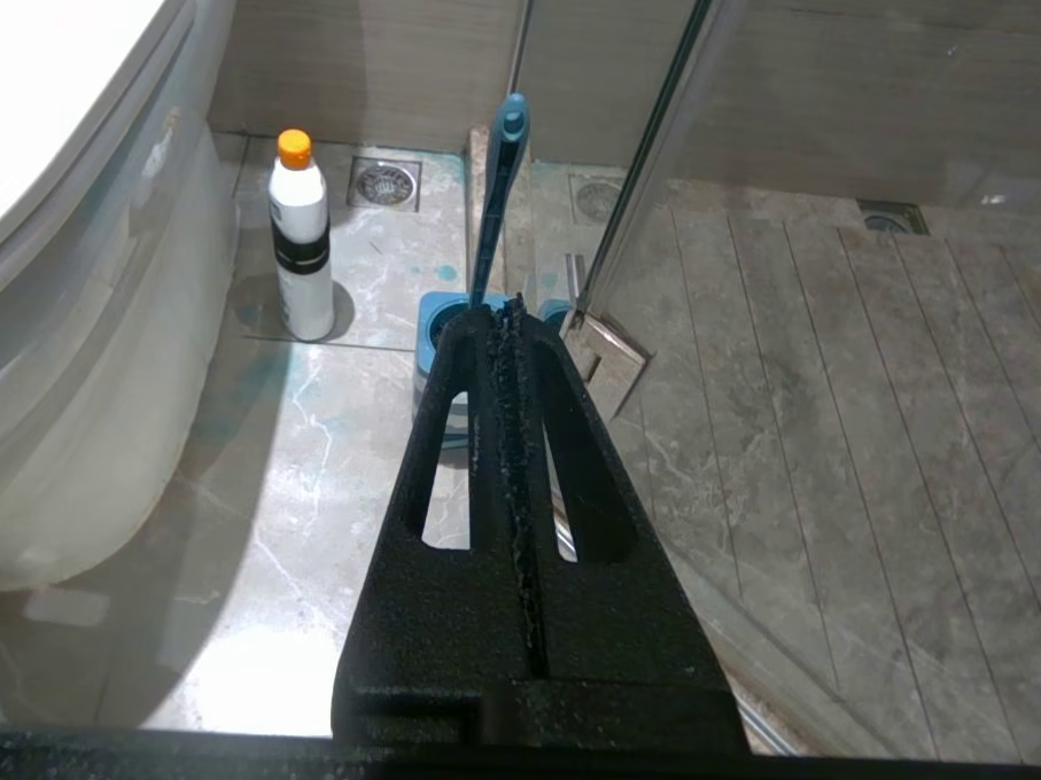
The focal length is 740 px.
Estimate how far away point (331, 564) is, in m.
0.759
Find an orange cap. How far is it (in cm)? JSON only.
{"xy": [292, 139], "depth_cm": 71.0}
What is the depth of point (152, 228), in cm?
53.0
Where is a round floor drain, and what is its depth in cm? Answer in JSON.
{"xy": [383, 185], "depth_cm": 106.5}
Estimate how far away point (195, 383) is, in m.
0.849
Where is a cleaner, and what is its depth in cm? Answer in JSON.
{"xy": [297, 185], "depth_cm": 72.5}
